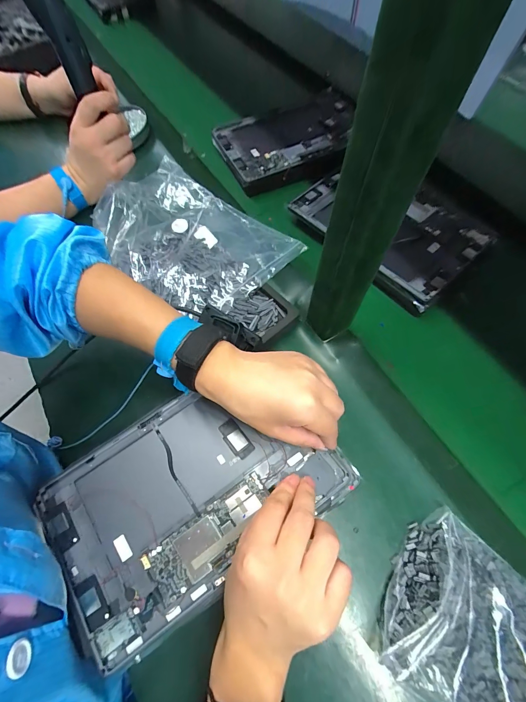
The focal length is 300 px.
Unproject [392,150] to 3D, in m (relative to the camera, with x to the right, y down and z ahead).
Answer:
(0.078, -0.119, 0.203)

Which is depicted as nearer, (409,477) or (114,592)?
(114,592)

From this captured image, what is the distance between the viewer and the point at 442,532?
28.8 cm

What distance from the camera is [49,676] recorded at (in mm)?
177

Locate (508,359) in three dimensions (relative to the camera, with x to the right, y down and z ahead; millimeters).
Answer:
(323, 18, 421)

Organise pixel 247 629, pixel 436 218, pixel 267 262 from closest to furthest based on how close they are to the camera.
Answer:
pixel 247 629 → pixel 267 262 → pixel 436 218

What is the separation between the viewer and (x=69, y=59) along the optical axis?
0.411 m

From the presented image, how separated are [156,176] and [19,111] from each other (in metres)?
0.377

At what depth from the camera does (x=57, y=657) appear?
0.188m

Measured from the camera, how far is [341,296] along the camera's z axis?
12.65 inches

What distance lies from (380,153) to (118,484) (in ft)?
1.107

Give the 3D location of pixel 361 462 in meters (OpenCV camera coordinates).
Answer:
(0.107, 0.127, 0.326)

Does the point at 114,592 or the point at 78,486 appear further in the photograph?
the point at 78,486

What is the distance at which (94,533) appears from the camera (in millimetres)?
253

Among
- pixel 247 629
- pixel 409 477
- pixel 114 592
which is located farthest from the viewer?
pixel 409 477

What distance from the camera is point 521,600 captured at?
261 millimetres

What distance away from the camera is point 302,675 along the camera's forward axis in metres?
0.244

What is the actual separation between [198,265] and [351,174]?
0.243 m

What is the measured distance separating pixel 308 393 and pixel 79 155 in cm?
51.1

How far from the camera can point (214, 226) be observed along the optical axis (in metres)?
0.479

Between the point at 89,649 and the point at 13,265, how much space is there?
0.310 meters

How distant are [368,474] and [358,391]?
0.313ft
